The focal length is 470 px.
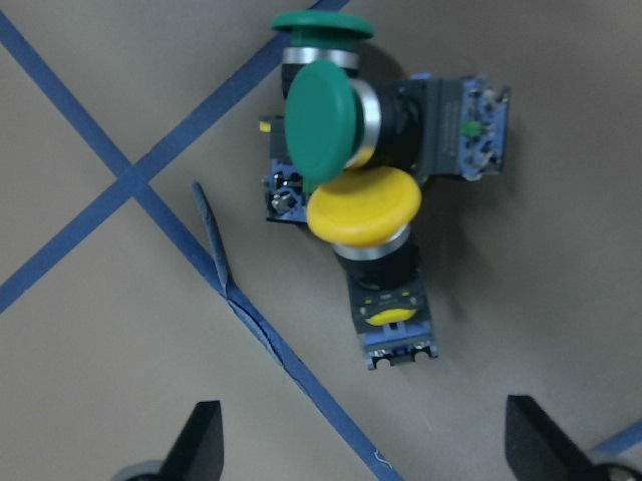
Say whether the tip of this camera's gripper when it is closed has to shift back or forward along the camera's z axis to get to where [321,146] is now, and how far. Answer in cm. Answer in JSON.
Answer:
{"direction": "back", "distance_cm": 1.9}

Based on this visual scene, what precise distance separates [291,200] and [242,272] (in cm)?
5.5

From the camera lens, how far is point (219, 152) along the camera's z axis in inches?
8.19

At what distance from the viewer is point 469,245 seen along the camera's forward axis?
20.7 cm

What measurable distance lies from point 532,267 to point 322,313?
0.317 ft

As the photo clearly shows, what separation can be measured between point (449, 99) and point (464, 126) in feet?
0.04

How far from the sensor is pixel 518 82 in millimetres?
192

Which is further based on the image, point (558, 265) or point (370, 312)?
point (558, 265)

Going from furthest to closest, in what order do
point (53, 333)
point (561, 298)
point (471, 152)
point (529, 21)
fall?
point (53, 333)
point (561, 298)
point (529, 21)
point (471, 152)

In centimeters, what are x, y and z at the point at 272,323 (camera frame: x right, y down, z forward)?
(-2.5, 3.9, 22.2)

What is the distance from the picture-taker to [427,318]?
0.572 ft

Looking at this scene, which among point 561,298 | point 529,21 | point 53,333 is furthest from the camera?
point 53,333

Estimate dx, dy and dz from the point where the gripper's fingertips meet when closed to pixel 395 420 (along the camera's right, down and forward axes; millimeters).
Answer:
(23, 29, 66)

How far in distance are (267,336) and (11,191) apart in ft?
0.46

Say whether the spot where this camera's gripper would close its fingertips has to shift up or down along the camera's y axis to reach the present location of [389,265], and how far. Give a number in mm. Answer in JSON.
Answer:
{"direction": "up", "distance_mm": 50}

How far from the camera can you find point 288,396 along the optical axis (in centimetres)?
22.9

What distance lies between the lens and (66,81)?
8.14 inches

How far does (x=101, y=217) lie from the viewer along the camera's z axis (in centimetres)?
21.8

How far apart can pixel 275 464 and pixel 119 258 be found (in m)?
0.13

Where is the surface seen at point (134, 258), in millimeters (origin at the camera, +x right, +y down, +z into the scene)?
(-89, 7, 220)

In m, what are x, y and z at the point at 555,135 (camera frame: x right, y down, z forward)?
(0.097, -0.045, 0.195)

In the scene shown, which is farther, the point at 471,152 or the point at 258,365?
the point at 258,365

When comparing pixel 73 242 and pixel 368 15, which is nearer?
pixel 368 15

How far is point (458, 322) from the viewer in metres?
0.21

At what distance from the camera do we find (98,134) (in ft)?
0.69

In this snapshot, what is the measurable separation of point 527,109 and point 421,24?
0.184ft

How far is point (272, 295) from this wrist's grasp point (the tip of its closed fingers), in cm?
7.7
